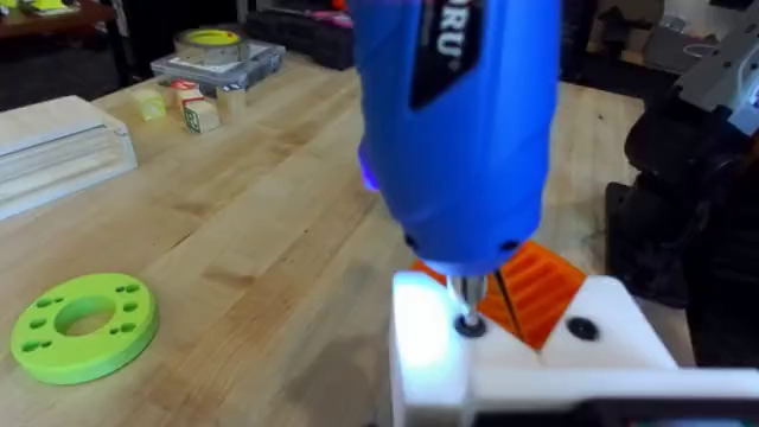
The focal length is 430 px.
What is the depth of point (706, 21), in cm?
151.6
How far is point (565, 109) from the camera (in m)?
0.761
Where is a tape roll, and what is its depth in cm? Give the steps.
Location: (209, 46)
Edge pixels: (176, 46), (248, 46)
Size in pixels = 248 - 176 = 72 px
True size ~ 10.8 cm
Distance from the camera = focal length * true size / size in pixels = 430 * 10.8 / 72 = 64.5 cm
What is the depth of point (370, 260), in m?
0.408
